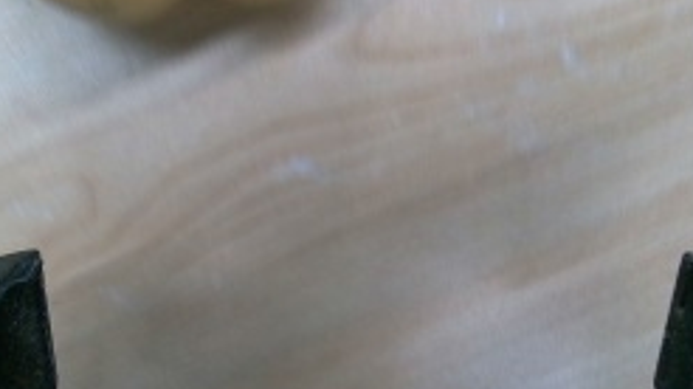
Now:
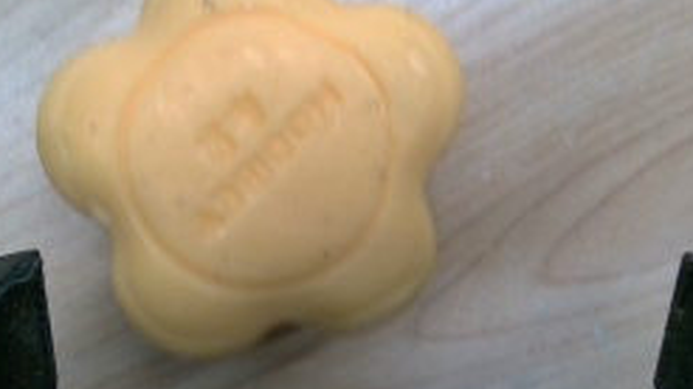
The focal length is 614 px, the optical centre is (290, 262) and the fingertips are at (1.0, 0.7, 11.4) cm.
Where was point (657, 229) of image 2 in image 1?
out of view
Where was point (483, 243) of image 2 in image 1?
out of view
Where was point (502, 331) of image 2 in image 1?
[457, 49]
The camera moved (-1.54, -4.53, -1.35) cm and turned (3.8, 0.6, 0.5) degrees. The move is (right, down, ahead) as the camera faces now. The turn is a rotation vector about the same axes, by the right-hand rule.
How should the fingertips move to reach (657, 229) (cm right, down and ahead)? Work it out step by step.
Same point in image 1: out of view, so can't triangulate
Estimated depth ≈ 12.4 cm
Right of the camera = (x − centre x) × depth / focal length = (657 − 290) × 12.4 / 614 = 7.4 cm
Down from the camera = (y − centre y) × depth / focal length = (229 − 262) × 12.4 / 614 = -0.7 cm
From the fingertips = (right, down, depth) − fingertips = (7.4, -0.7, 12.4) − (1.0, 0.7, 11.4) = (6.4, -1.4, 1.0) cm
Between the fingers? no
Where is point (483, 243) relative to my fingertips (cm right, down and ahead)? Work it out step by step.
Same point in image 1: out of view, so can't triangulate
Estimated depth ≈ 12.4 cm
Right of the camera = (x − centre x) × depth / focal length = (483 − 290) × 12.4 / 614 = 3.9 cm
Down from the camera = (y − centre y) × depth / focal length = (243 − 262) × 12.4 / 614 = -0.4 cm
From the fingertips = (right, down, depth) − fingertips = (3.9, -0.4, 12.4) − (1.0, 0.7, 11.4) = (2.9, -1.1, 1.0) cm
Between the fingers? maybe
